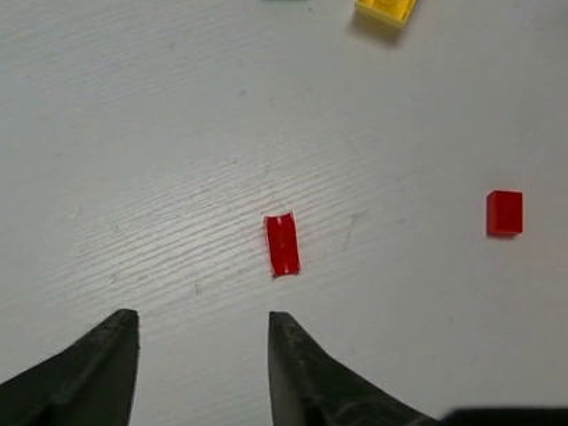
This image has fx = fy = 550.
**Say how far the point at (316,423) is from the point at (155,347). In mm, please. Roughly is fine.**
226mm

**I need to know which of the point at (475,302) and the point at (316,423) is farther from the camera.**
the point at (475,302)

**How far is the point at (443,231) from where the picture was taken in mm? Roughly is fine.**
330mm

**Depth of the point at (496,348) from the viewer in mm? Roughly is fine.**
316mm

